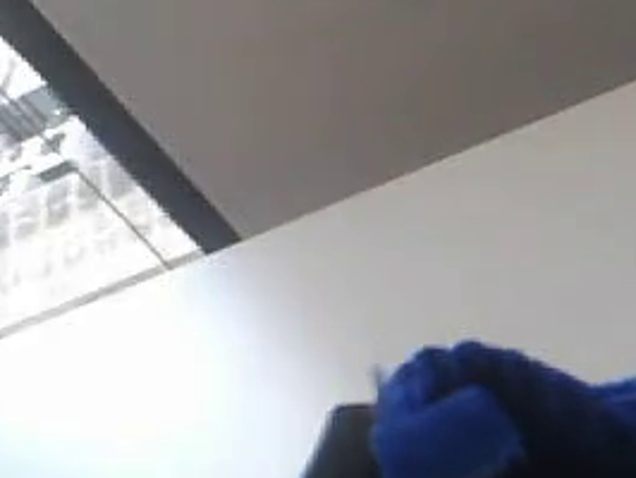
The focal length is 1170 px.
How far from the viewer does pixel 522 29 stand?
0.95 meters

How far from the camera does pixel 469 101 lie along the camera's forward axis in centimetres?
99.7

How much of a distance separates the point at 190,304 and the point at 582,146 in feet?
0.83

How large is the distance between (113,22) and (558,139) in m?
0.45

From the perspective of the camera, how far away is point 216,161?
1041 millimetres

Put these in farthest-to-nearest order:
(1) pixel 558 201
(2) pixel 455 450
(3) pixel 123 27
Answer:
1. (3) pixel 123 27
2. (1) pixel 558 201
3. (2) pixel 455 450

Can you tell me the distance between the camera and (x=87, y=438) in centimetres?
67.2

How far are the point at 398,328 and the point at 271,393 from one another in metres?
0.07

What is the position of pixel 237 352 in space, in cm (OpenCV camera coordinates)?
(-4.4, 6.2, 65.4)

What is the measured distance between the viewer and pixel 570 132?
63.5 centimetres

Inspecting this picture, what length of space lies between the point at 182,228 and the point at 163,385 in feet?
1.38

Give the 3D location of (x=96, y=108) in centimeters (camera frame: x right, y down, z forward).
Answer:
(-18.5, -11.0, 99.4)

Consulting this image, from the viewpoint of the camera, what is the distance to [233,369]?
0.64 m

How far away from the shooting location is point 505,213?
0.61 m

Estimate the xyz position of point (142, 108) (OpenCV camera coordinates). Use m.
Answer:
(-0.149, -0.111, 1.004)

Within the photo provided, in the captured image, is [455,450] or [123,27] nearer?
[455,450]

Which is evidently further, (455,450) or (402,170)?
(402,170)

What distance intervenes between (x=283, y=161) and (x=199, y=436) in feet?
1.49

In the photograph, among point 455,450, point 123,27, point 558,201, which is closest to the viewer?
point 455,450

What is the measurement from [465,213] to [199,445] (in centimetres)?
18.4

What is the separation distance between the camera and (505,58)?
3.179ft

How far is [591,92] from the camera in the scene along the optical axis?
99.3cm

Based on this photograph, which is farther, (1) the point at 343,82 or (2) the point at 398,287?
(1) the point at 343,82
